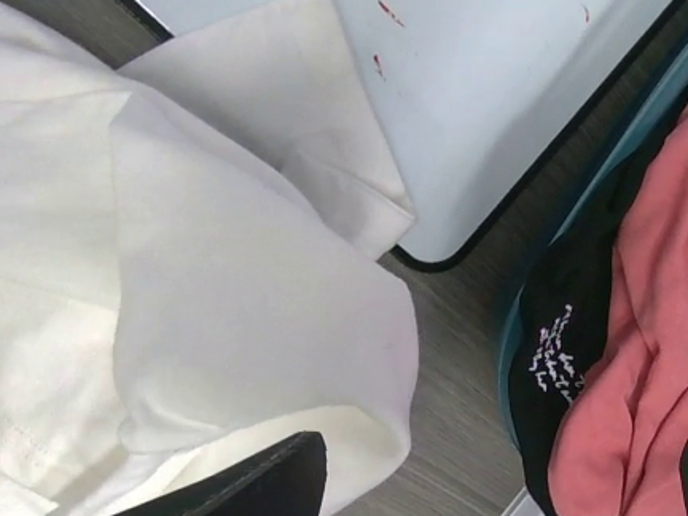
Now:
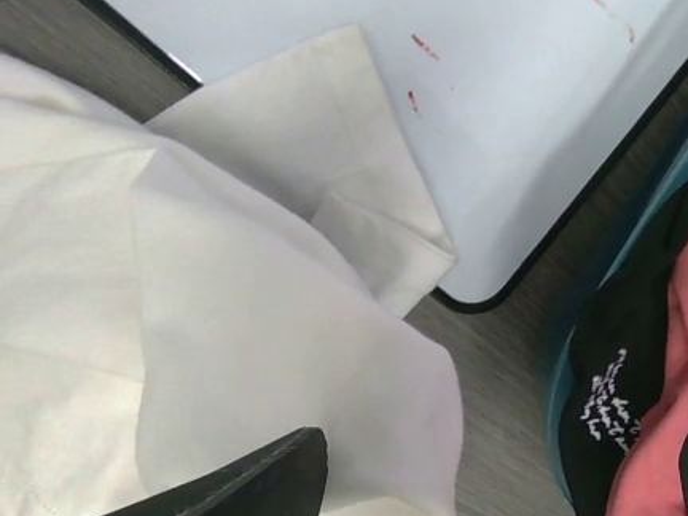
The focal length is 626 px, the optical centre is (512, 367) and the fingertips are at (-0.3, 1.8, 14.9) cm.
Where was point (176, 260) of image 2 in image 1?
[153, 197]
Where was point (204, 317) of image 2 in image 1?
[180, 249]
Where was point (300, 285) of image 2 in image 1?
[273, 224]
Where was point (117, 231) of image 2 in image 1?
[93, 168]
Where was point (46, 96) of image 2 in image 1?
[22, 35]
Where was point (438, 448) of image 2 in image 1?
[396, 368]
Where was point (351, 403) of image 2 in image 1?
[317, 330]
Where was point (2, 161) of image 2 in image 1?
out of view
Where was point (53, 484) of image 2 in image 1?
[26, 409]
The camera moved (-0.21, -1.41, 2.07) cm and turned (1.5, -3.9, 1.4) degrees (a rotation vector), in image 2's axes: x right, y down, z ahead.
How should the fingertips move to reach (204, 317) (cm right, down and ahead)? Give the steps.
Same point in image 1: (180, 249)
Lens distortion: small
With the camera's turn undone = (180, 249) rotated by (-1.5, 3.9, -1.4) degrees = (232, 277)
Parallax in y = 277 - 317 = -40 px
Pixels from centre = 277 - 367 = -90 px
Depth = (focal length × move down - pixels from centre × move ahead) / parallax = (626 × (-1.41) - (-90) × 2.07) / (-40) = (-882.66 - (-186.3)) / (-40) = -696.36 / (-40) = 17.4 cm
Right of the camera = (x - centre x) × depth / focal length = (204 - 512) × 17.4 / 626 = -8.6 cm
Down from the camera = (y - centre y) × depth / focal length = (317 - 367) × 17.4 / 626 = -1.4 cm
Offset = (right, down, depth) - fingertips = (-8.6, -1.4, 17.4) - (-0.3, 1.8, 14.9) = (-8.3, -3.2, 2.5) cm
Between the fingers? no
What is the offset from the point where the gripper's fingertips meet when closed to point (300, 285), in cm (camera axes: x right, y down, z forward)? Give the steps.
Same point in image 1: (273, 224)
Lens distortion: small
With the camera's turn undone = (273, 224) rotated by (-1.5, 3.9, -1.4) degrees = (319, 249)
Parallax in y = 249 - 285 = -36 px
Pixels from centre = 249 - 367 = -118 px
Depth = (focal length × move down - pixels from centre × move ahead) / parallax = (626 × (-1.41) - (-118) × 2.07) / (-36) = (-882.66 - (-244.26)) / (-36) = -638.4 / (-36) = 17.7 cm
Right of the camera = (x - centre x) × depth / focal length = (300 - 512) × 17.7 / 626 = -6.0 cm
Down from the camera = (y - centre y) × depth / focal length = (285 - 367) × 17.7 / 626 = -2.3 cm
Offset = (right, down, depth) - fingertips = (-6.0, -2.3, 17.7) - (-0.3, 1.8, 14.9) = (-5.7, -4.1, 2.8) cm
Between the fingers? no
